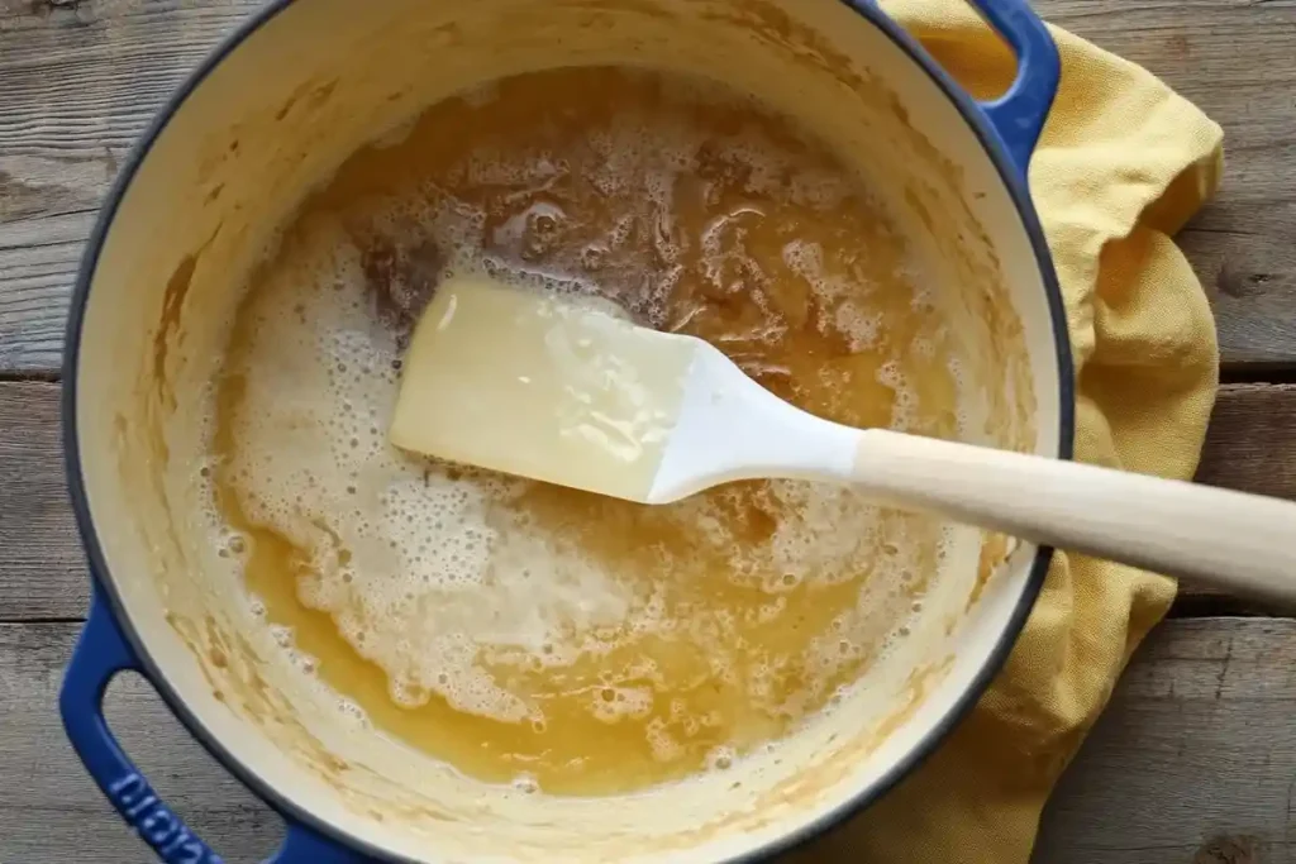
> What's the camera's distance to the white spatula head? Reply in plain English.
I'd estimate 0.409 m.
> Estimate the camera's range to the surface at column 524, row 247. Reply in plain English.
Roughly 0.429 m.
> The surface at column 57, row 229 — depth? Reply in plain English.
It's roughly 0.425 m from the lens.
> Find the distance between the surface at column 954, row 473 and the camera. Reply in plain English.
Around 0.340 m.
